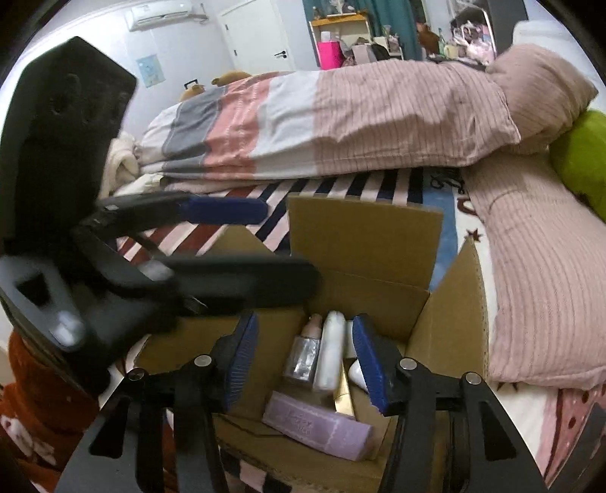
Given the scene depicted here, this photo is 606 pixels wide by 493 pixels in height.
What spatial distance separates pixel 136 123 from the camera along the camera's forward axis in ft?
5.329

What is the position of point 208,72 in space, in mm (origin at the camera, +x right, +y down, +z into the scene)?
(-1202, -2388, 2109)

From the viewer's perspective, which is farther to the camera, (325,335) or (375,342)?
(325,335)

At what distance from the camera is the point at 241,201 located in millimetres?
143

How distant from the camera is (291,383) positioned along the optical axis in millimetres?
235

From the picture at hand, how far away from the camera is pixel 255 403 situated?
18.7 centimetres

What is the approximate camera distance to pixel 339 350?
221 mm

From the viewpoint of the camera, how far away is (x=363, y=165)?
17.26 inches

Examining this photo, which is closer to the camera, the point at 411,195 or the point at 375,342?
the point at 375,342

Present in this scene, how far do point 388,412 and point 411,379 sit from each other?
0.014 metres

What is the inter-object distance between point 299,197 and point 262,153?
381 mm

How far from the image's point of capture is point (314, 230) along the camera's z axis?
197mm

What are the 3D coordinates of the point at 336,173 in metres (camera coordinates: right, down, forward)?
(0.073, -0.182, 0.474)

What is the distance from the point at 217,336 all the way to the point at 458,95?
1.675 feet

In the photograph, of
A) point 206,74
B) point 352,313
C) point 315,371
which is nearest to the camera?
point 315,371

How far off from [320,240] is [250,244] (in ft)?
0.198

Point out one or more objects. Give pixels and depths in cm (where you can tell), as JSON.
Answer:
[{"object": "white tube", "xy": [331, 357], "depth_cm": 21.5}, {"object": "lilac box", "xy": [317, 425], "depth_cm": 16.7}, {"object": "glass bottle", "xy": [303, 354]}]

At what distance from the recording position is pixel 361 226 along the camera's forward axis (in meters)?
0.178
